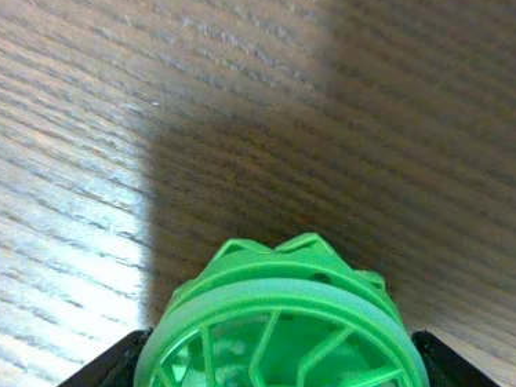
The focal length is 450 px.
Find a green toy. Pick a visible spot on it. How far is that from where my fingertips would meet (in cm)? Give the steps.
Where the fingertips would meet: pixel (269, 355), depth ≈ 9.5 cm
Green toy: pixel (280, 362), depth ≈ 7.5 cm
Forward = object depth − fingertip depth = 7.5 − 9.5 = -2.0 cm
Right of the fingertips ≈ 0.2 cm
Down from the fingertips ≈ -0.6 cm
Distance = √(forward² + right² + down²) = √((-2.0)² + 0.2² + (-0.6)²) = 2.1 cm
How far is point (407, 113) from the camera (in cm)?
9.6
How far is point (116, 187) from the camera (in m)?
0.099
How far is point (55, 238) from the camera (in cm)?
10.1
